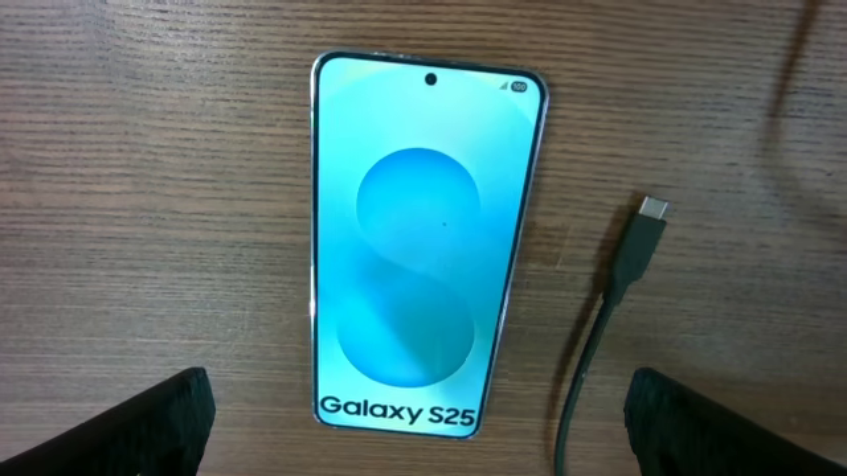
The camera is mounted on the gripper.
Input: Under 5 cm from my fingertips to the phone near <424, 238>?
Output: Nope.
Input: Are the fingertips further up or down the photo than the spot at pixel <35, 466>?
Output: Up.
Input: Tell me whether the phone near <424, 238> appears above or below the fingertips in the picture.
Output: Above.
